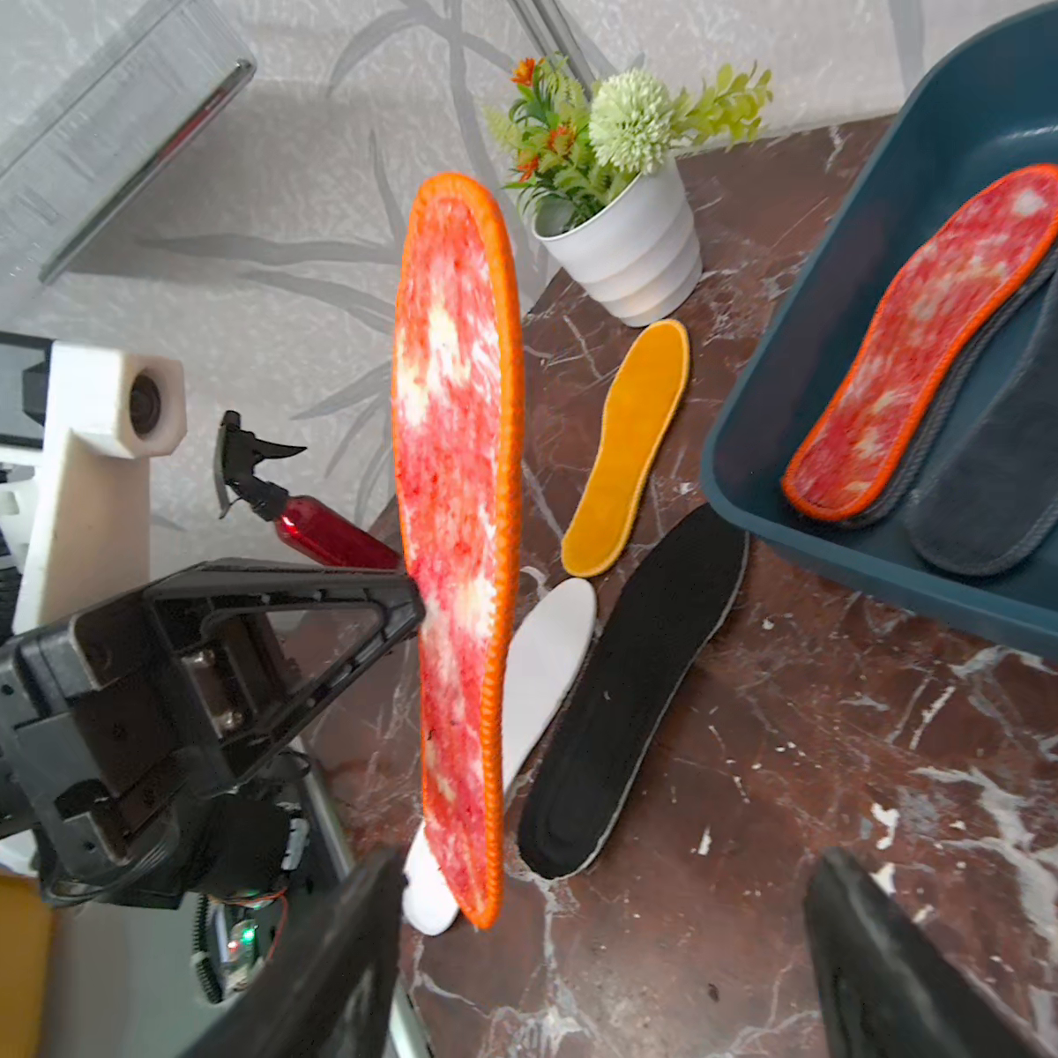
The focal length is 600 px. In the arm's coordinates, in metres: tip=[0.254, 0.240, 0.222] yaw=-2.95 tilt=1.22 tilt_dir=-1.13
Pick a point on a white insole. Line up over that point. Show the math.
White insole: at (553, 637)
Where the gripper would land: (904, 980)
Error right in the picture: about -0.178 m
Error up in the picture: about 0.192 m
Picture right, in the arm's axes = (cos(yaw), sin(yaw)) = (cos(-2.95), sin(-2.95)) = (-0.982, -0.190)
Picture up, in the arm's axes = (-sin(yaw), cos(yaw)) = (0.190, -0.982)
Move = error right * picture right + error up * picture up = -0.178 * (-0.982, -0.190) + 0.192 * (0.190, -0.982) = (0.211, -0.155) m
New position = tip + move = (0.254, 0.240) + (0.211, -0.155) = (0.465, 0.085) m
Length of the move = sqrt(0.211^2 + (-0.155)^2) = 0.262 m
Lined up already (within 0.02 m)? 0.262 >= 0.02, so no
